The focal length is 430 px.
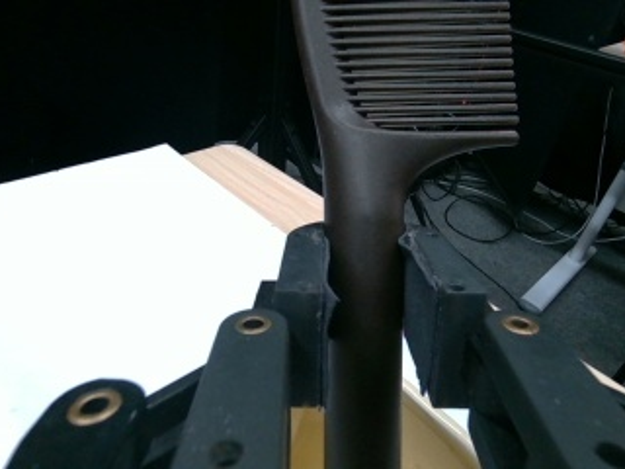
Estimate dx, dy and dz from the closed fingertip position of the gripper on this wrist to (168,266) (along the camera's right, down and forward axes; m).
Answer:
(-0.127, 0.017, 0.230)

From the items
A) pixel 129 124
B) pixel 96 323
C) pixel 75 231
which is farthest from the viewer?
pixel 129 124

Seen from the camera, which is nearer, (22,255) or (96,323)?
(96,323)

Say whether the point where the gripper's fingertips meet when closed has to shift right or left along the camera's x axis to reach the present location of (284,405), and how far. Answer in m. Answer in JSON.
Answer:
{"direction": "left", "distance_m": 0.016}

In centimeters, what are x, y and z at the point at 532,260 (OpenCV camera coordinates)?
(81.6, 9.8, 154.0)

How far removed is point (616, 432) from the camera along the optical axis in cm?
4.8

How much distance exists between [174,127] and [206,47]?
0.665ft

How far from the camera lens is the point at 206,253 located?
36.1cm

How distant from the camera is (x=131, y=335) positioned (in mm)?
285

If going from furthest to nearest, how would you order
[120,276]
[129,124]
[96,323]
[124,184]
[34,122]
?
[129,124] → [34,122] → [124,184] → [120,276] → [96,323]

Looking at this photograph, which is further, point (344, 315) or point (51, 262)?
point (51, 262)

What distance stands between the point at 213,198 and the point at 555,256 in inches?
60.64

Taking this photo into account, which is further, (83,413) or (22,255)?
(22,255)

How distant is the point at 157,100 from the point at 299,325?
1020 millimetres

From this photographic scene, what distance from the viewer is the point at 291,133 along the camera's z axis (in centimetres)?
152.2

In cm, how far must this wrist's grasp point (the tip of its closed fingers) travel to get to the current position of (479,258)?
154.1

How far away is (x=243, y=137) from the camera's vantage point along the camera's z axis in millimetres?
1457

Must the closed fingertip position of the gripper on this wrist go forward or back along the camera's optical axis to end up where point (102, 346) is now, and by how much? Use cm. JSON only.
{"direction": "forward", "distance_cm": 16.4}

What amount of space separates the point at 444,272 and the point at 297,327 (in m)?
0.03

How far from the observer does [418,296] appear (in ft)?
0.28

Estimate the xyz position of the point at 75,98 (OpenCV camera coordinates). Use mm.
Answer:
(-469, -269, 850)

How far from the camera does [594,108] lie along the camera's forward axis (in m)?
1.44

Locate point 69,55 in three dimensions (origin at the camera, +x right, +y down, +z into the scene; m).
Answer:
(-0.458, -0.337, 0.810)

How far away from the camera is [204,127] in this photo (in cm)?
111.1

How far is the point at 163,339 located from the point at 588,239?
1549 millimetres

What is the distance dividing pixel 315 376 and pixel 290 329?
0.034 ft

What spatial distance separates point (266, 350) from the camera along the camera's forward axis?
0.214ft
